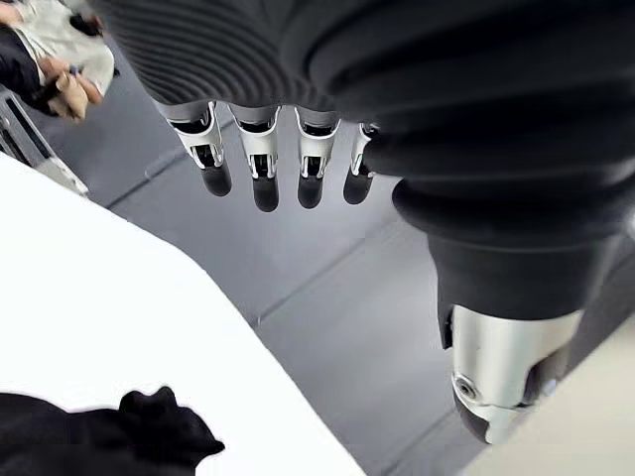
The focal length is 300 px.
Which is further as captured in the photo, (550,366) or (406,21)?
(550,366)

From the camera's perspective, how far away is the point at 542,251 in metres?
0.059

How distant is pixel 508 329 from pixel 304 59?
0.262 feet

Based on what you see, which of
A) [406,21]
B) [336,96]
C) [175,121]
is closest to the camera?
[406,21]

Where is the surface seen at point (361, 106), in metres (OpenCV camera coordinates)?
(0.008, -0.031, 0.066)

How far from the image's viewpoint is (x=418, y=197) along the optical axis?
2.95 inches

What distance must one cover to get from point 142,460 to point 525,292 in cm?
12.7

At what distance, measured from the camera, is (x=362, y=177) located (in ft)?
0.654

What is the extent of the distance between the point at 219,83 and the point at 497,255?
0.290 feet

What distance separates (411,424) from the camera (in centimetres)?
121.3

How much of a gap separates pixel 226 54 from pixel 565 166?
7.7cm

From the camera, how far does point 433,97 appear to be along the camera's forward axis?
0.177 ft

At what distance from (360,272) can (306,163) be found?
1.241 meters

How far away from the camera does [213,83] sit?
0.293ft

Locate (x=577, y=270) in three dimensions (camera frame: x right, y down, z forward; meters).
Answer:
(0.051, 0.005, 0.060)

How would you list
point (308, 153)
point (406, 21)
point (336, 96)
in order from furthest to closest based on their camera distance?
1. point (308, 153)
2. point (336, 96)
3. point (406, 21)

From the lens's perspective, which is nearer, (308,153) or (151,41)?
(151,41)

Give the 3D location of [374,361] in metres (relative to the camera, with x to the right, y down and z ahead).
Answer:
(0.218, 0.494, 1.286)

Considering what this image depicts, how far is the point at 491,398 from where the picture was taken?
0.092 m

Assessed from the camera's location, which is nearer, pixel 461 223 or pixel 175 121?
pixel 461 223

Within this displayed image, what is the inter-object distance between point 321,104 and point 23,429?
0.118 m

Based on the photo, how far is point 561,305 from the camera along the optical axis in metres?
0.065

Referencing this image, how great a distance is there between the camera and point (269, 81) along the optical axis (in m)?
0.083
